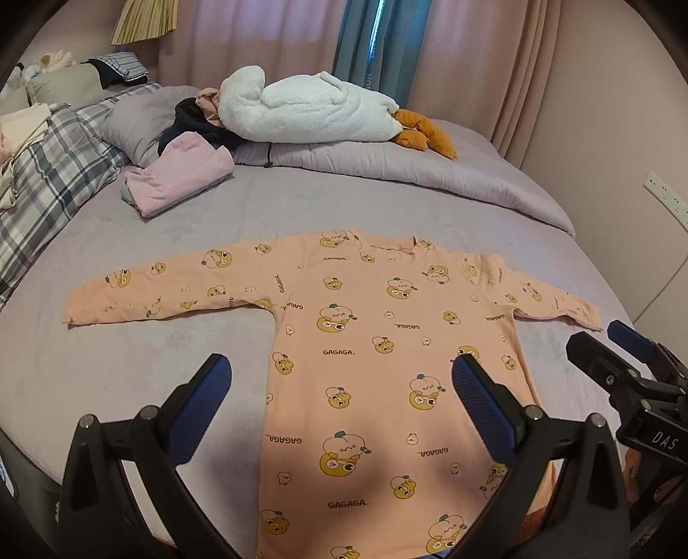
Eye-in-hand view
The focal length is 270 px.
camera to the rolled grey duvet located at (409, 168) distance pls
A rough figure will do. Around 65 cm
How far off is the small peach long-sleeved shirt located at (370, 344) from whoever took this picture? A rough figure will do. Around 31 cm
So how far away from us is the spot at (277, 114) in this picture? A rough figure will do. Around 52 cm
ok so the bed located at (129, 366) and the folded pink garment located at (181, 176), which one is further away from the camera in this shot The folded pink garment
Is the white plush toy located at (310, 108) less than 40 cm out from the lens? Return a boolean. False
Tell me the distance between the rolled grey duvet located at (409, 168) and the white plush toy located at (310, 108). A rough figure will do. Around 30 cm
